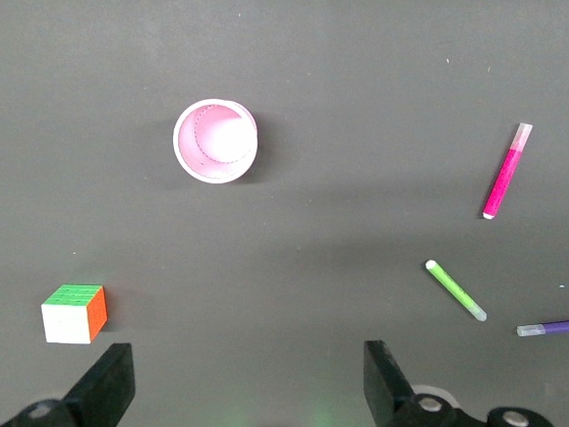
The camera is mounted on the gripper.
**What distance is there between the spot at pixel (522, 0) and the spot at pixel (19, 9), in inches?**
23.9

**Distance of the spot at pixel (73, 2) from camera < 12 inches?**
No.

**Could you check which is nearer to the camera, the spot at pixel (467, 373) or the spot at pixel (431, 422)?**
spot at pixel (431, 422)

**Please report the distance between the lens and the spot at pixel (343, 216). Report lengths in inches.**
21.9

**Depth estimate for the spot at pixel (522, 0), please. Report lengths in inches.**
19.0

